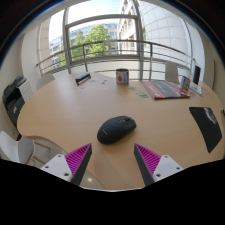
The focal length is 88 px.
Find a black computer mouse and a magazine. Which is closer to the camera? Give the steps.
Black computer mouse: pixel (116, 128), depth ~ 21.2 cm
Magazine: pixel (161, 89), depth ~ 40.7 cm
Depths: 21.2 < 40.7
Answer: black computer mouse
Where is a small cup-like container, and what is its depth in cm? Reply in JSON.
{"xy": [122, 76], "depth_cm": 42.4}
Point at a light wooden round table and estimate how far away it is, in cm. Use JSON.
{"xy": [70, 110], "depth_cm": 33.1}
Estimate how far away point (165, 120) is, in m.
0.255
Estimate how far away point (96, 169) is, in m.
0.165
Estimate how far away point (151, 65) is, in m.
1.492
